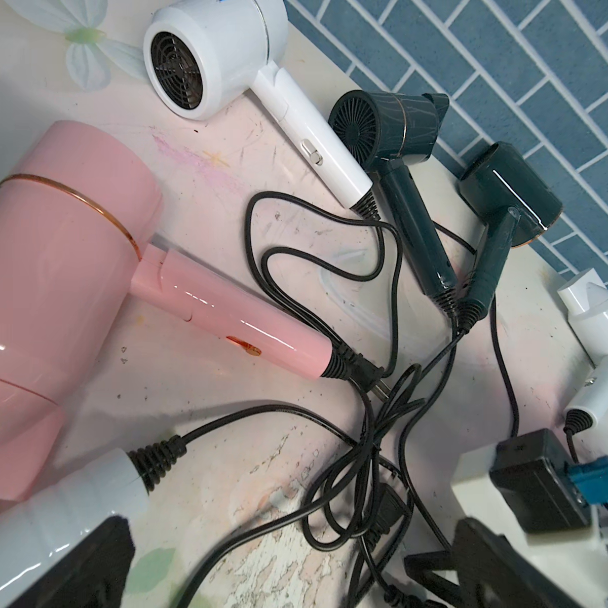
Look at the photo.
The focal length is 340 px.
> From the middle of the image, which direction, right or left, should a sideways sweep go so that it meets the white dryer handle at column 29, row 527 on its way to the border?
Left
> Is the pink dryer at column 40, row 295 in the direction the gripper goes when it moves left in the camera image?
Yes
